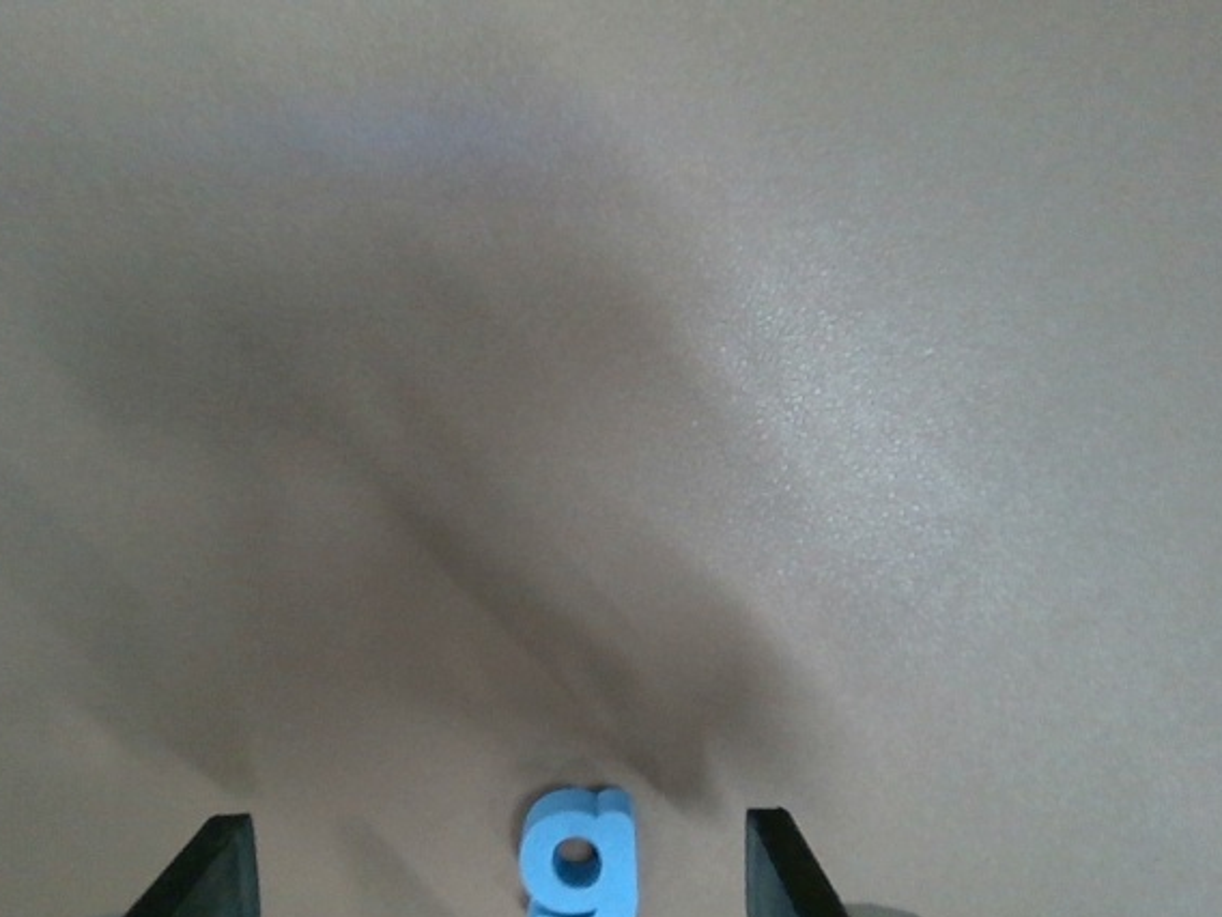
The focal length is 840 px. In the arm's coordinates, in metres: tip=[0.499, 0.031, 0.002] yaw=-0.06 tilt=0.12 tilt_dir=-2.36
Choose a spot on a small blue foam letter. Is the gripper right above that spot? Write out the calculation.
Small blue foam letter: at (584, 898)
Where the gripper would land: (508, 800)
Offset right in the picture ≈ 0.016 m
Offset up in the picture ≈ -0.017 m
Picture right, in the arm's axes = (cos(yaw), sin(yaw)) = (cos(-0.06), sin(-0.06)) = (0.998, -0.060)
Picture up, in the arm's axes = (-sin(yaw), cos(yaw)) = (0.060, 0.998)
Move = offset right * picture right + offset up * picture up = 0.016 * (0.998, -0.060) + (-0.017) * (0.060, 0.998) = (0.015, -0.018) m
Goal = tip + move = (0.499, 0.031) + (0.015, -0.018) = (0.514, 0.013) m
Distance to move = sqrt(0.015^2 + (-0.018)^2) = 0.023 m
Lined up (within 0.02 m)? 0.023 >= 0.02, so no
